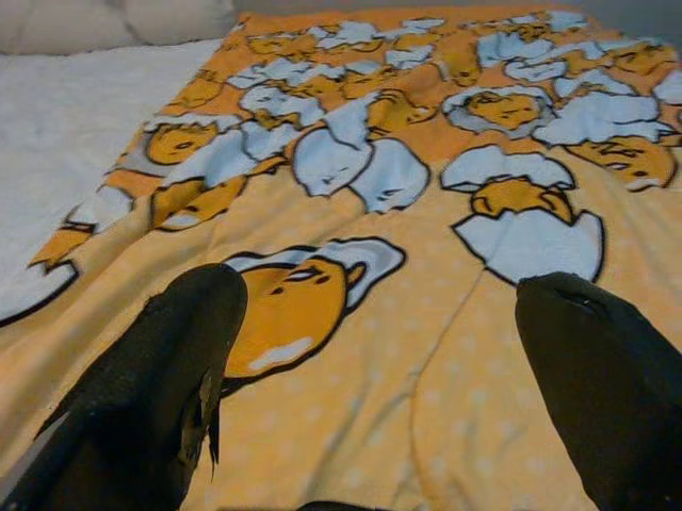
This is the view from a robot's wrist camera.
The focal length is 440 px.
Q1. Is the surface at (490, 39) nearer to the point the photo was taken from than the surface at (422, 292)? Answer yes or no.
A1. no

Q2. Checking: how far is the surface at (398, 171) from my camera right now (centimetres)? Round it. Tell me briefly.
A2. The z-distance from the camera to the surface at (398, 171) is 49cm.

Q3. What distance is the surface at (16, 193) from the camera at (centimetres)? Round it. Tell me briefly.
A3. The surface at (16, 193) is at a depth of 55cm.

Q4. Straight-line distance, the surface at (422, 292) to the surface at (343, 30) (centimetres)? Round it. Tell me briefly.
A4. The vector from the surface at (422, 292) to the surface at (343, 30) has a length of 86cm.

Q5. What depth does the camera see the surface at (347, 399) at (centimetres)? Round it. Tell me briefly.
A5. Relative to the camera, the surface at (347, 399) sits at a depth of 28cm.

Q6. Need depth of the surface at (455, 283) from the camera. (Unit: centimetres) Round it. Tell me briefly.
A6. Relative to the camera, the surface at (455, 283) sits at a depth of 35cm.

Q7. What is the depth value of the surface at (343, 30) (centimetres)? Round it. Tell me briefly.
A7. The depth of the surface at (343, 30) is 100cm.

